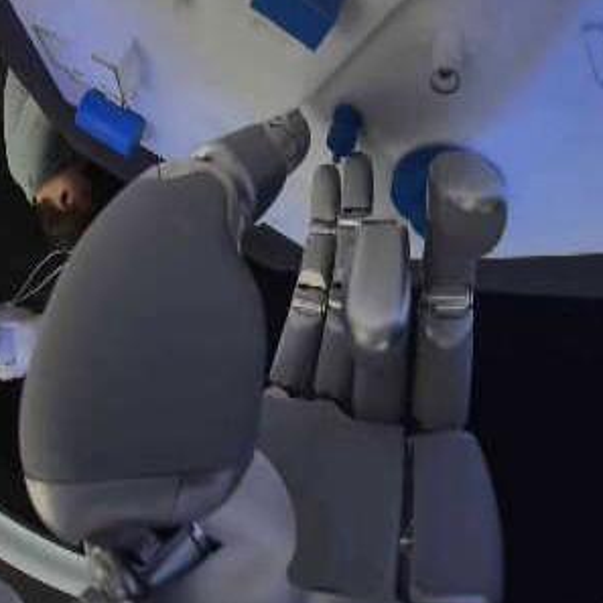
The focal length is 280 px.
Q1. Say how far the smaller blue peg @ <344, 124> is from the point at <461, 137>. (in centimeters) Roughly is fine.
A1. ~6 centimeters

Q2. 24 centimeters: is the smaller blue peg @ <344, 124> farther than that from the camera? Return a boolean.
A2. false

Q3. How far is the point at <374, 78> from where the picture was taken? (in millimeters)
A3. ~96 millimeters

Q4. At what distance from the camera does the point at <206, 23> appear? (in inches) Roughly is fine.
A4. ~3 inches

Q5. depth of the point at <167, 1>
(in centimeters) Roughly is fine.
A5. ~8 centimeters

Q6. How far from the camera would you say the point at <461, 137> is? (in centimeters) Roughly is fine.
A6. ~11 centimeters

